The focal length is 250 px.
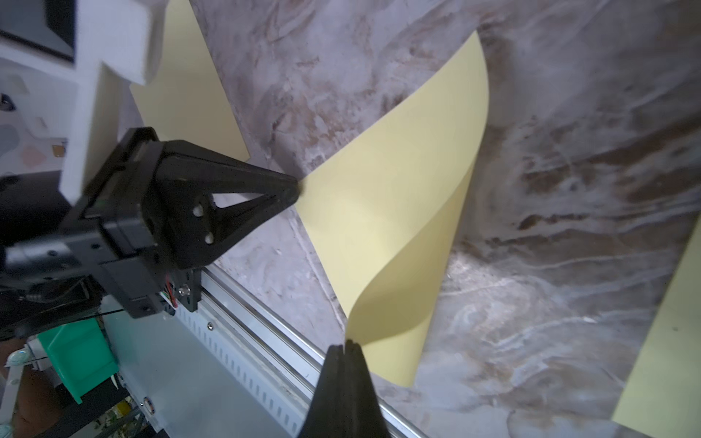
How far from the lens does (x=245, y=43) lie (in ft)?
0.59

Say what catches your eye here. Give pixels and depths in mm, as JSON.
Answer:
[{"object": "square paper", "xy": [398, 212], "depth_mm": 141}]

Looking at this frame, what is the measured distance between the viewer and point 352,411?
0.06 meters

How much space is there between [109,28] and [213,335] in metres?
0.30

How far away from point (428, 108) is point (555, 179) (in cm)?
6.4

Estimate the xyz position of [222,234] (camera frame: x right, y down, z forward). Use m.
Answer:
(-0.083, 0.010, 0.165)

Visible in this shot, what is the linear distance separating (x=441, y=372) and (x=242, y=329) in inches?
8.26

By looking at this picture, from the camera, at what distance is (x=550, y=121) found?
0.343 feet

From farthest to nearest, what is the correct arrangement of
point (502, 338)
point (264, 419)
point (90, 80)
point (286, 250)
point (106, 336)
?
point (106, 336)
point (264, 419)
point (286, 250)
point (502, 338)
point (90, 80)

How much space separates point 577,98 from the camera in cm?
9.9

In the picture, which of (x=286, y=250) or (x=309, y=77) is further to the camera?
(x=286, y=250)

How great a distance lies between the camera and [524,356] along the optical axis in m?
0.13

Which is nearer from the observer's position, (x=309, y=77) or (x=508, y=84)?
(x=508, y=84)

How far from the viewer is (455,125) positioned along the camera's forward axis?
119 mm

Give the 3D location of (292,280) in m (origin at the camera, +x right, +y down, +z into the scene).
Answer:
(-0.046, 0.051, 0.212)

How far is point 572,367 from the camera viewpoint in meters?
0.12

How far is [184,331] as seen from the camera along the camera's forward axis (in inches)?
13.71

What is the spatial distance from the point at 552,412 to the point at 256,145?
246 millimetres
